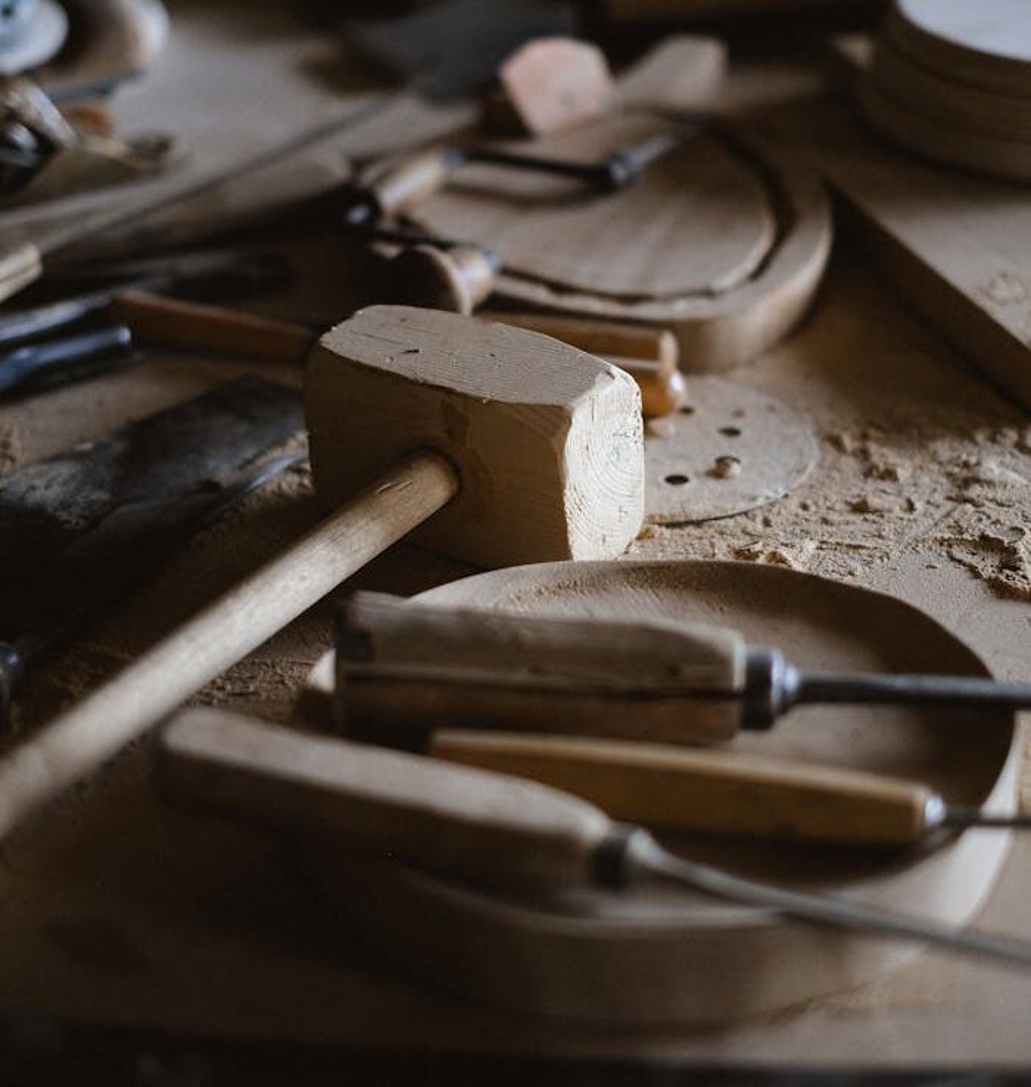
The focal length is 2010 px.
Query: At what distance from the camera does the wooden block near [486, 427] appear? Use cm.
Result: In camera coordinates, the wooden block near [486, 427] has a depth of 70.6 centimeters.
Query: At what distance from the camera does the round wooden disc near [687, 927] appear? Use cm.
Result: In camera coordinates, the round wooden disc near [687, 927] has a depth of 55.7 centimeters.
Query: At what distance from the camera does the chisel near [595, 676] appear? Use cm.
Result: In camera coordinates, the chisel near [595, 676] has a depth of 60.1 centimeters.
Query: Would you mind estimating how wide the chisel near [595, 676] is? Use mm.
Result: Width-wise, the chisel near [595, 676] comes in at 36 millimeters.
